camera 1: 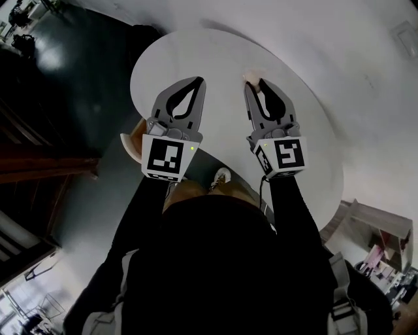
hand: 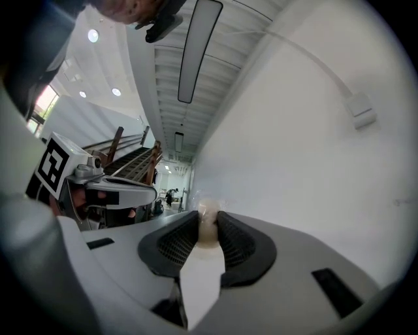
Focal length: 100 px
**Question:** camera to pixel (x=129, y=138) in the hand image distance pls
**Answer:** 308.4cm

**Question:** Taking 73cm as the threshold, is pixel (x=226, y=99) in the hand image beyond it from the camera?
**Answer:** yes

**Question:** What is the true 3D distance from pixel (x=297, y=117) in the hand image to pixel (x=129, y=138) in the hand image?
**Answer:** 449.5cm

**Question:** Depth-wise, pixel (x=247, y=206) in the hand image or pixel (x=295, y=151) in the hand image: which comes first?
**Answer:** pixel (x=295, y=151) in the hand image

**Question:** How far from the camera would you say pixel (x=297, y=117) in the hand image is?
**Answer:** 31.4cm

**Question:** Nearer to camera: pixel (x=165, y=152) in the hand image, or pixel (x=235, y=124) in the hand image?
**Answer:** pixel (x=235, y=124) in the hand image

